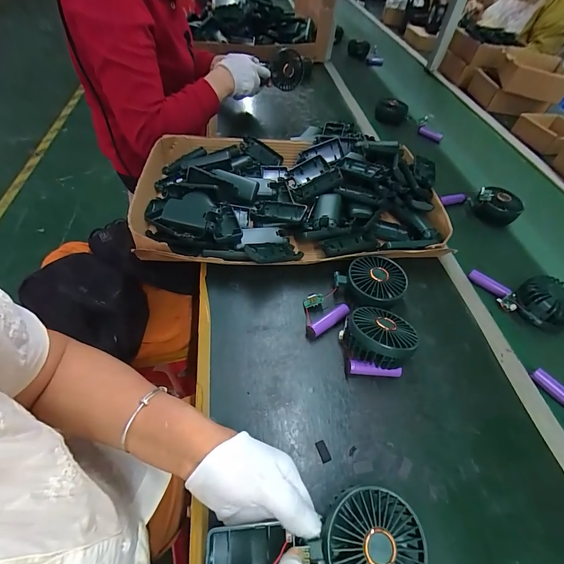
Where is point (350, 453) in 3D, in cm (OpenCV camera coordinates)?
(7.7, 19.2, 34.5)

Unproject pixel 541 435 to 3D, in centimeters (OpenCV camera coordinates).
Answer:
(31.0, 18.3, 36.2)

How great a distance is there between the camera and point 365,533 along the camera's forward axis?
26.3cm

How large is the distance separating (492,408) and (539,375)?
3.91 inches

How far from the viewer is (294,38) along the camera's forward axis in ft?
3.729

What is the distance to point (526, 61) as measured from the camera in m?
0.990

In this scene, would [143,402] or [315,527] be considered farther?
[143,402]

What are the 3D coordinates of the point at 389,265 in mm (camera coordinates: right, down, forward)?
(163, -24, 470)

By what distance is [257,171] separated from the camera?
641 millimetres

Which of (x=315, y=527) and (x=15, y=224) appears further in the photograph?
(x=15, y=224)

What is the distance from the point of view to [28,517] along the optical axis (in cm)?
19.5

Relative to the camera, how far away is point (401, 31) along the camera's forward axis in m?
1.611

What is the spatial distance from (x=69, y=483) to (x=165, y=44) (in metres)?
0.694

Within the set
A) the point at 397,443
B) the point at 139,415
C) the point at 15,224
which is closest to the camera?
the point at 139,415

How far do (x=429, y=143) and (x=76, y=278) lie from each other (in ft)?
3.069

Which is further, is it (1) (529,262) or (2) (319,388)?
(1) (529,262)

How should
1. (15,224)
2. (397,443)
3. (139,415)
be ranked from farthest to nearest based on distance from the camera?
(15,224) → (397,443) → (139,415)

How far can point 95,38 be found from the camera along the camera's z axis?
56.3 cm

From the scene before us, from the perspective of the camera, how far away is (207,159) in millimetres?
619

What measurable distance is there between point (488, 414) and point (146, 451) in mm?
387

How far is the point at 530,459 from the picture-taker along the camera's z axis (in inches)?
13.42

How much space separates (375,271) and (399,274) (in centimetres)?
3.8

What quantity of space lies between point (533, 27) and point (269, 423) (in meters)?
1.967
